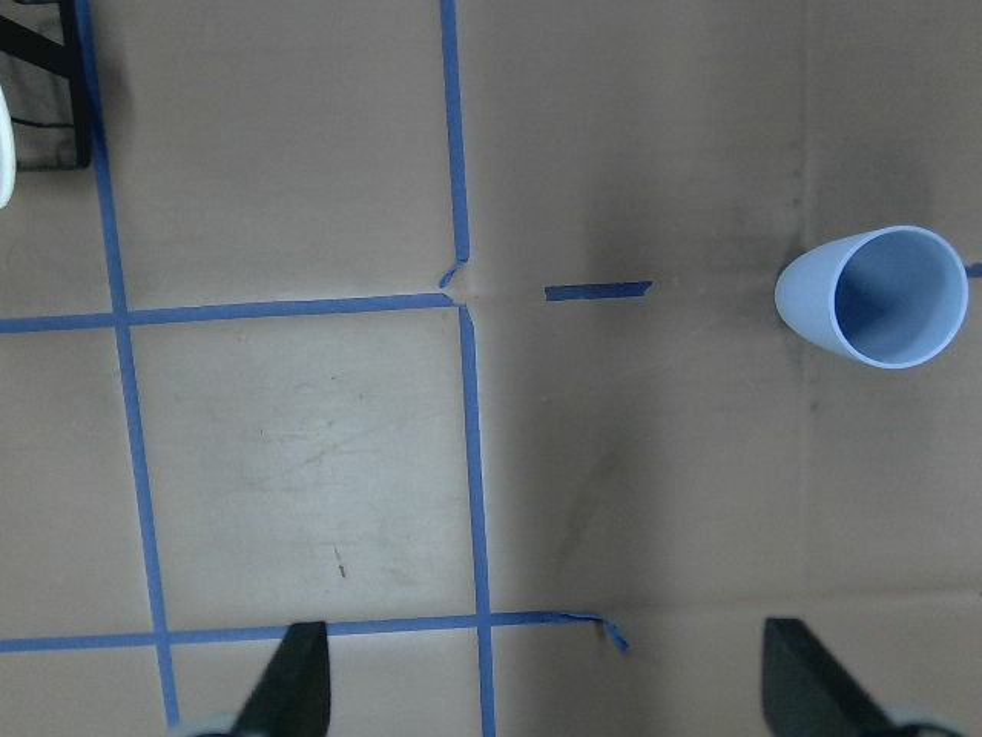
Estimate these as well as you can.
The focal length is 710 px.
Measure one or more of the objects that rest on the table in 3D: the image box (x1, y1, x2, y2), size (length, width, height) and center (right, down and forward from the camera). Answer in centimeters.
- light blue cup: [775, 226, 968, 368]; [7.8, 7.8, 10.6]; [22.7, -4.6, 44.2] cm

